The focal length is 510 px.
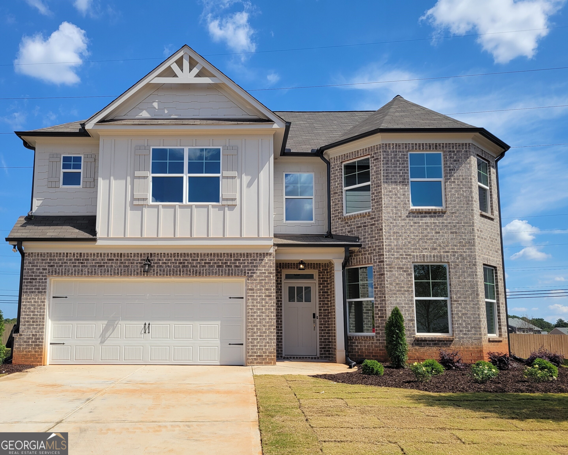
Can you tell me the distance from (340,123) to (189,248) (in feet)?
24.3

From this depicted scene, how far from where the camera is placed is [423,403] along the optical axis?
7980 mm

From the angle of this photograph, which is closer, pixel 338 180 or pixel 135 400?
pixel 135 400

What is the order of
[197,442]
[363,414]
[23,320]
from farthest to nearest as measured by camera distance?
[23,320]
[363,414]
[197,442]

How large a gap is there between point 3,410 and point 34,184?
809cm

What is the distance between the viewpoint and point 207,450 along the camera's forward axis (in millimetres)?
5664

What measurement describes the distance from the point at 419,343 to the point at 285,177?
5899mm

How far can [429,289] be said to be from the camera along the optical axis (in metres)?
13.2

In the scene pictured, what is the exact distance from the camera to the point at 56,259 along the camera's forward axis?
12.9m

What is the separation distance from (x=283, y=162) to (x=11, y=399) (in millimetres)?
9329

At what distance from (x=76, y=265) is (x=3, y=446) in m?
7.51

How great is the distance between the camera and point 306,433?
6.14 meters

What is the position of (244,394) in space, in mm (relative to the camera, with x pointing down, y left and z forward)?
(2848, 682, 8773)

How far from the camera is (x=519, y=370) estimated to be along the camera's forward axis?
1183cm

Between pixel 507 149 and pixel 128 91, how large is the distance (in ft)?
35.1

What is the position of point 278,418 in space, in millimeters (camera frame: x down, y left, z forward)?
(2548, 71, 6836)

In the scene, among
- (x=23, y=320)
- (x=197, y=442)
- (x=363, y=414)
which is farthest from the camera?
(x=23, y=320)

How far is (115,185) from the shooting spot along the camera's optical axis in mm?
13078

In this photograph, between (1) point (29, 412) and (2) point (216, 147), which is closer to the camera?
(1) point (29, 412)

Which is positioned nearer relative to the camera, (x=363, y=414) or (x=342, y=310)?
(x=363, y=414)

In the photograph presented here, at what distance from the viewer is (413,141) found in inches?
538

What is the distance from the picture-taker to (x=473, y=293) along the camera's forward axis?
512 inches

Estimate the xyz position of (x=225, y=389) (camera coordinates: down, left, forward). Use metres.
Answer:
(2.91, 1.06, 9.20)
